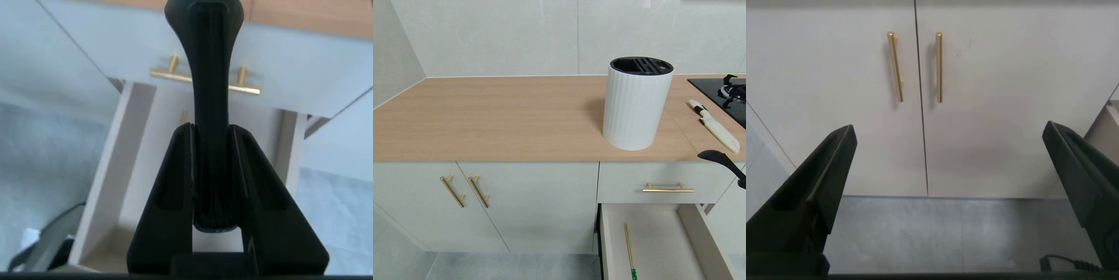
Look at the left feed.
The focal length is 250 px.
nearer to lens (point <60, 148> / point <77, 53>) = Point <77, 53>.
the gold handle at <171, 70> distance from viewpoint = 38 cm.
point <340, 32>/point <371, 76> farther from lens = Point <371, 76>.
